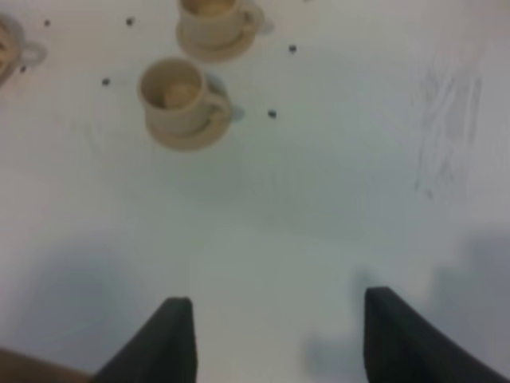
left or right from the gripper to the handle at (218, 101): left
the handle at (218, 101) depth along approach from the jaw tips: 11.0 inches
